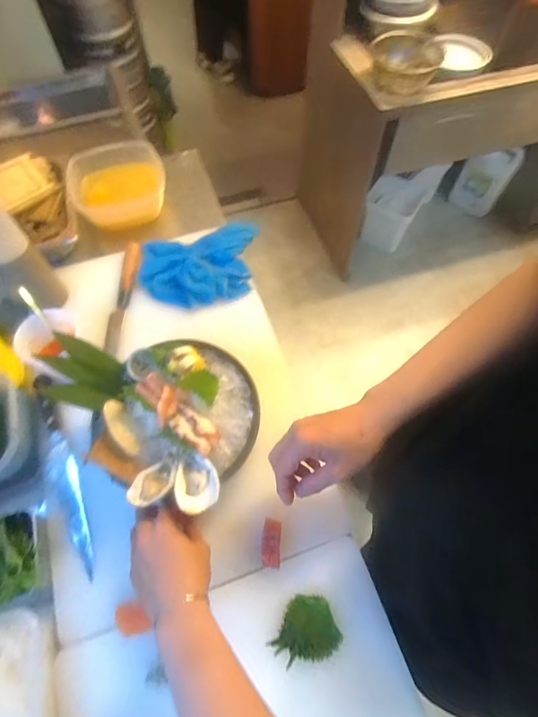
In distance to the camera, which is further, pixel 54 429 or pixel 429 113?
pixel 429 113

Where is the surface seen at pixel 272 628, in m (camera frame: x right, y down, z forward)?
(0.004, 0.336, 0.490)

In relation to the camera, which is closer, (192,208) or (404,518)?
(404,518)

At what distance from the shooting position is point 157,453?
0.51 meters

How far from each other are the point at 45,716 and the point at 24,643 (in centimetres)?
7.8

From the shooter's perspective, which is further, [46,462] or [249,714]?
[46,462]

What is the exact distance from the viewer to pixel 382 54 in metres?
1.17

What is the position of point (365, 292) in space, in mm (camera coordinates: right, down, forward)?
(434, -298, 1773)

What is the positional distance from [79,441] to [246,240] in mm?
456

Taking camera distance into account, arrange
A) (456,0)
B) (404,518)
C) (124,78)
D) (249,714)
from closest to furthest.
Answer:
1. (249,714)
2. (404,518)
3. (456,0)
4. (124,78)

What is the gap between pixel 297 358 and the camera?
1758 mm

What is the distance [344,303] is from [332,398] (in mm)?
432

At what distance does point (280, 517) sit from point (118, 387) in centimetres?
29.0

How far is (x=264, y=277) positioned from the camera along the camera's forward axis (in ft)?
5.97

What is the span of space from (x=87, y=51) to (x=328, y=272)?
1.33m

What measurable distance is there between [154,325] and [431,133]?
1188 millimetres

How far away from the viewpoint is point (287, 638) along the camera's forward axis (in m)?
0.47

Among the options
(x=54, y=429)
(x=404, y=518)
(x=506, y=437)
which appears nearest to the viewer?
(x=506, y=437)

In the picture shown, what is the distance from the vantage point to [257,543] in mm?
536

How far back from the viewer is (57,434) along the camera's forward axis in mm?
594

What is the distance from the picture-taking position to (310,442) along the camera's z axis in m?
0.43

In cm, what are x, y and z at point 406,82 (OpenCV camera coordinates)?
(39.5, -79.6, 113.2)

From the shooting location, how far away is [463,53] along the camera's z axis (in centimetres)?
132.3
